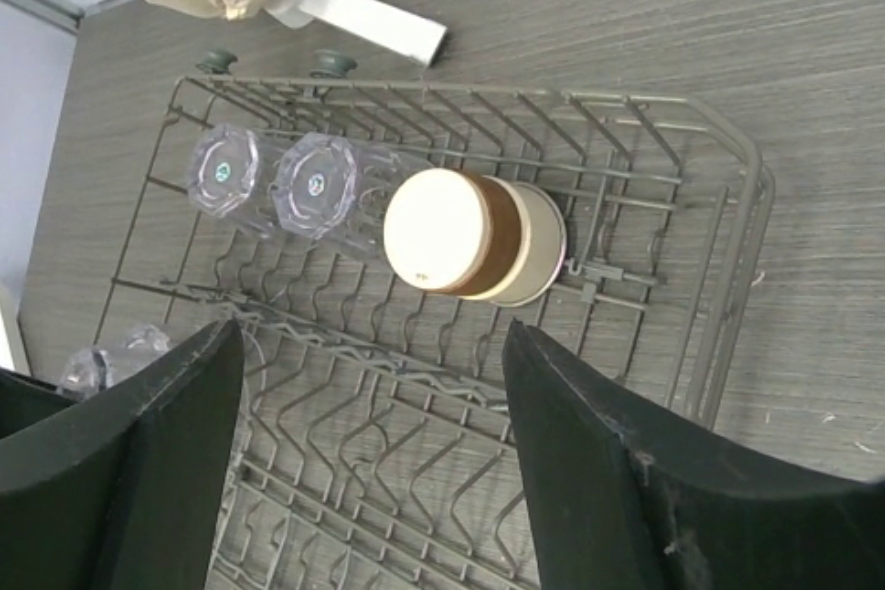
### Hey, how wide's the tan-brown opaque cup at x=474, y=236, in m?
Around 0.063 m, I'd say.

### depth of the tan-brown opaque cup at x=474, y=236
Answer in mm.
Approximately 360 mm.

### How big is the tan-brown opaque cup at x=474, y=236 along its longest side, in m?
Roughly 0.106 m.

